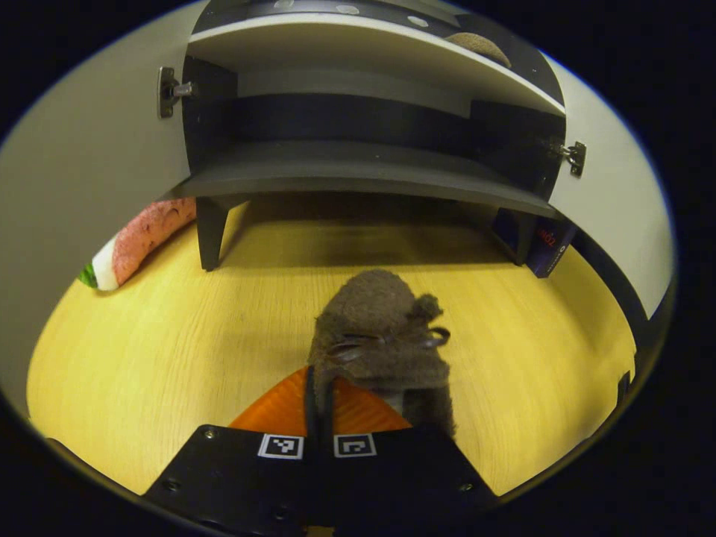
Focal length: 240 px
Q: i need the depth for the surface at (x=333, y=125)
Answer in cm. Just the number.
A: 35.7
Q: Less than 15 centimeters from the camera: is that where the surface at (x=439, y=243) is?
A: No.
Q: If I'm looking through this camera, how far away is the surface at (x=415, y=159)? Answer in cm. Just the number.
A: 27.0
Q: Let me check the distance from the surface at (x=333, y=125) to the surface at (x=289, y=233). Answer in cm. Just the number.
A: 25.7
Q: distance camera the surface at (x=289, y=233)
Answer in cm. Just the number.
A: 28.6
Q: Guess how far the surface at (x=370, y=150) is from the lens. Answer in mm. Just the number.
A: 287
